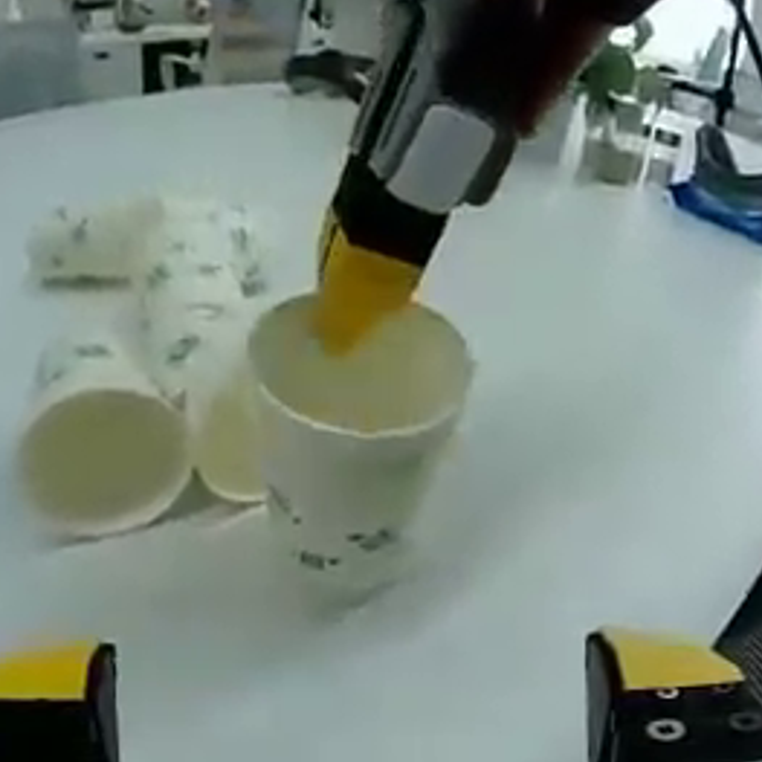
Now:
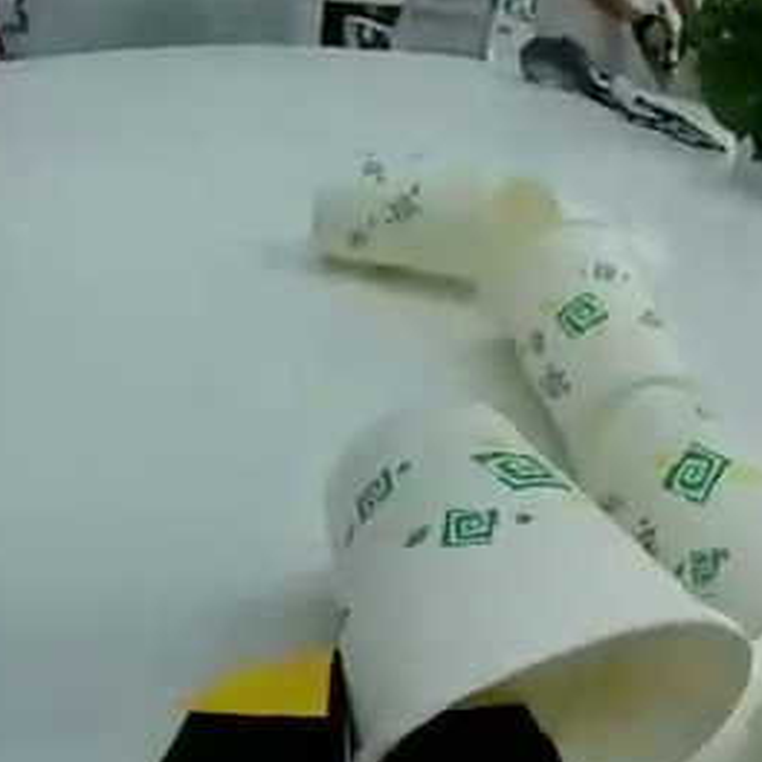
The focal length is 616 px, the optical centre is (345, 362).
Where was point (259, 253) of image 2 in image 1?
[7, 284]
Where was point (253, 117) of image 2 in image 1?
[30, 180]
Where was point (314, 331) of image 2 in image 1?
[29, 326]
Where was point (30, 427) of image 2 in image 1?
out of view
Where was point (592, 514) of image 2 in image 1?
[28, 355]
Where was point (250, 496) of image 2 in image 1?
out of view
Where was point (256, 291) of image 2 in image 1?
out of view
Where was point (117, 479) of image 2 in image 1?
out of view
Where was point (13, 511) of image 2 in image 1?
out of view
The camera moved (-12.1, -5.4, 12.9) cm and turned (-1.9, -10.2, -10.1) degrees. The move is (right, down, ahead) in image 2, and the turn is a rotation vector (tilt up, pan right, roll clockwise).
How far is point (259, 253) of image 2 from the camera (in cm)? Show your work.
Same point in image 1: (7, 284)
Lens distortion: too large to triangulate
Depth by eye ≈ 33.3 cm
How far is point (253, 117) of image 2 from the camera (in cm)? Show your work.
Same point in image 1: (30, 180)
Lens distortion: too large to triangulate
Depth by eye ≈ 54.8 cm
